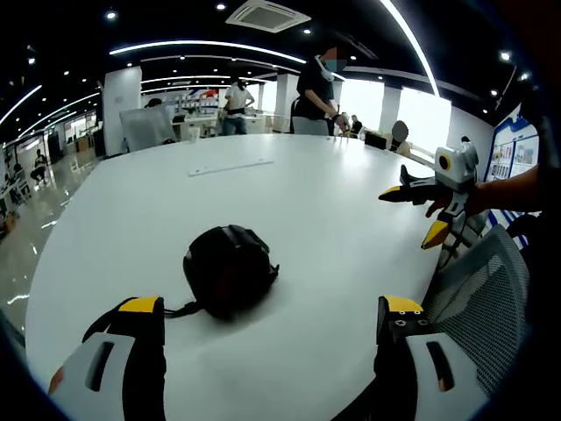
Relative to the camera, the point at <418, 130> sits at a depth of 134 in.
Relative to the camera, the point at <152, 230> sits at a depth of 11 in.
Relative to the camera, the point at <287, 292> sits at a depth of 8 in.
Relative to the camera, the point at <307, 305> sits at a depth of 8 in.
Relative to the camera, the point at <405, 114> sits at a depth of 139 in.
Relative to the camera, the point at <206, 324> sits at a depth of 7 in.
